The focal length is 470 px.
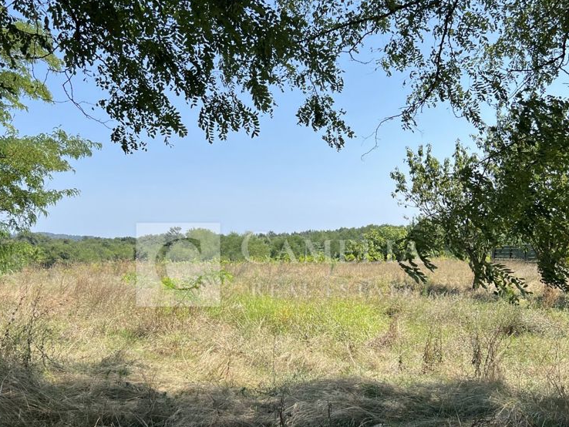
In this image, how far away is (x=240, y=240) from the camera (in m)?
24.6

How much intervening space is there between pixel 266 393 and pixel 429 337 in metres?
3.07

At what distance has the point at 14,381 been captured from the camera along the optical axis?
4.35 meters

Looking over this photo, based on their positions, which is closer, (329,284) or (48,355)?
(48,355)

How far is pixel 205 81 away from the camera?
377 centimetres

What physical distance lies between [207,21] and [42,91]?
2177 millimetres

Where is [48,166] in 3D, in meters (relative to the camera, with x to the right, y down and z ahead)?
(-5.04, -0.95, 10.22)

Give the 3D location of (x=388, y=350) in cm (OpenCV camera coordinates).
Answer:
(158, 211, 706)

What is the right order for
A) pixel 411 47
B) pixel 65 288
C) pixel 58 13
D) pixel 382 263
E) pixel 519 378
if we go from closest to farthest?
1. pixel 58 13
2. pixel 411 47
3. pixel 519 378
4. pixel 65 288
5. pixel 382 263

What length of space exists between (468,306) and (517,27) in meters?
6.48

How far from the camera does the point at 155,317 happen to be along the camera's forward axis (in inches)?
326

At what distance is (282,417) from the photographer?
3.86 m

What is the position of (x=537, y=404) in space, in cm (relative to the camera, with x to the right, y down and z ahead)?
(249, 189, 450)

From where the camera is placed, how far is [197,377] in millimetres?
5605

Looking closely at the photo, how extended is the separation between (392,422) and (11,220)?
1003 centimetres

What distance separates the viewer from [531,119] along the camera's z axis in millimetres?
3379

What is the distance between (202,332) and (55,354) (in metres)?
2.36

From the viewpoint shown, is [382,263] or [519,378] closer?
[519,378]

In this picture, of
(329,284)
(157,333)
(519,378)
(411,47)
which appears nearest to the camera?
(411,47)

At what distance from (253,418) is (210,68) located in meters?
3.01

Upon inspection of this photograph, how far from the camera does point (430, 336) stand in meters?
6.94

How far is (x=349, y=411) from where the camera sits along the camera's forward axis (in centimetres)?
429

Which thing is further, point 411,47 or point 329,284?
point 329,284
